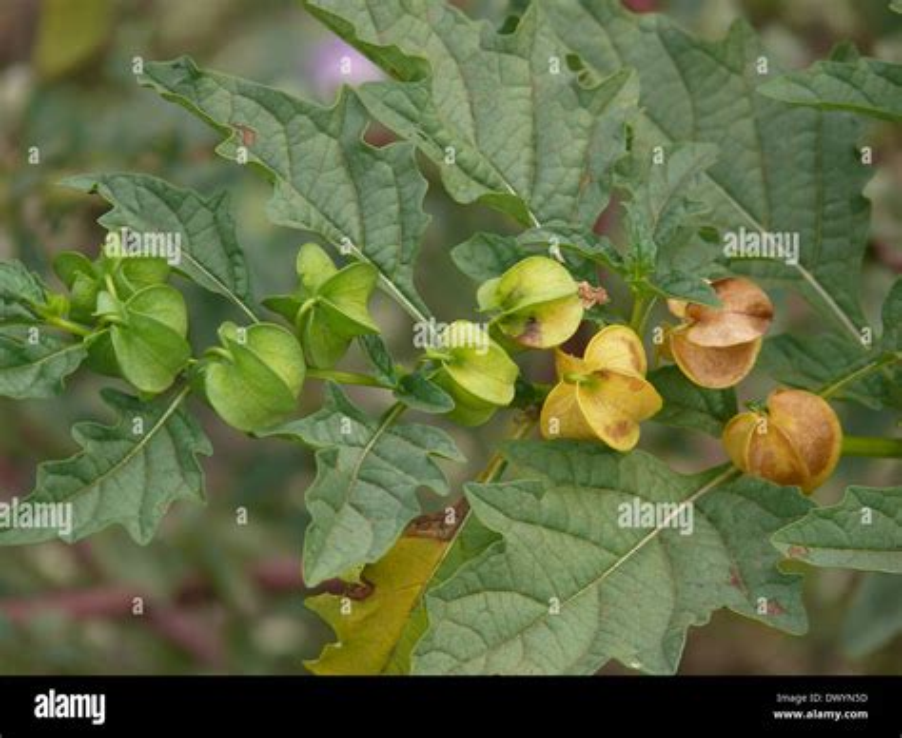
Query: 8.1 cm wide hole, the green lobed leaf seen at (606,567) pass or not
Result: Yes
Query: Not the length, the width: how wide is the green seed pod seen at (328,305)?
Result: 2.5 cm
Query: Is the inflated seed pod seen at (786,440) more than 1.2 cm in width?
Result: Yes
